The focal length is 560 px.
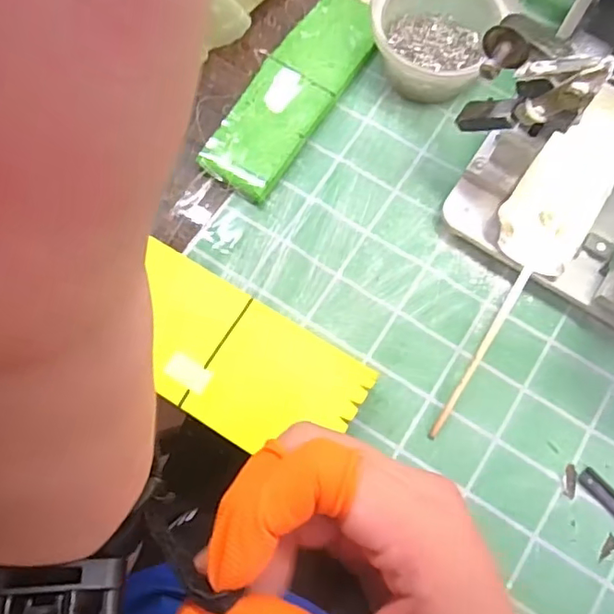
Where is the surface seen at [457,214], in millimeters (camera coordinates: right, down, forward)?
(101, -62, 376)

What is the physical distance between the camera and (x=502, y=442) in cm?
35.1

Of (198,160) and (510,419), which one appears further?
(198,160)

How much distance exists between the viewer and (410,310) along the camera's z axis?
37.6 cm

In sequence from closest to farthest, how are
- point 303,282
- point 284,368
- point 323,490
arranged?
point 323,490
point 284,368
point 303,282

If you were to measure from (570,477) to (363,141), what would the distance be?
0.881 feet

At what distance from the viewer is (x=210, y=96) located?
42.7 centimetres

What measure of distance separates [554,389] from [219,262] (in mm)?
239

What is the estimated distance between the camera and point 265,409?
1.109 ft

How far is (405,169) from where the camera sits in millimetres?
409

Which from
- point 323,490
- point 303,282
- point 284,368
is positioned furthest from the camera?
point 303,282

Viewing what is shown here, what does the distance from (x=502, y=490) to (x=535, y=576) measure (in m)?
0.05

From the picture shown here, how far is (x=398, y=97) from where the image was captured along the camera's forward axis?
0.43 meters

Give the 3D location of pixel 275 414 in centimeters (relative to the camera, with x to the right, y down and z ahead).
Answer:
(-1.9, 6.5, 33.7)

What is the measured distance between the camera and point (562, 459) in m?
0.35

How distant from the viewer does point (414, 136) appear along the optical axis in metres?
0.42

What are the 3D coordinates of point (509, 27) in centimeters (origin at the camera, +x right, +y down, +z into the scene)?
(10.1, -13.9, 28.1)

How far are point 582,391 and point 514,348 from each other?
0.05 m

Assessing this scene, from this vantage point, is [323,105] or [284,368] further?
[323,105]

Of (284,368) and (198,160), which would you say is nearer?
(284,368)

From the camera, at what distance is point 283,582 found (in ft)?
0.63

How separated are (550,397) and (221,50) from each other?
13.74 inches

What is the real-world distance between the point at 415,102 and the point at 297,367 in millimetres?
226
